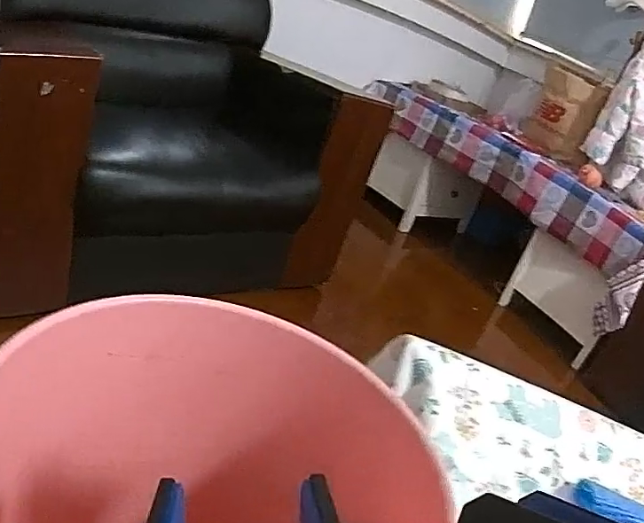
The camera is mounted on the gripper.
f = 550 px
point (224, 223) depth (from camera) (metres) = 1.15
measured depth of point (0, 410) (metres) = 0.21
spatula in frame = No
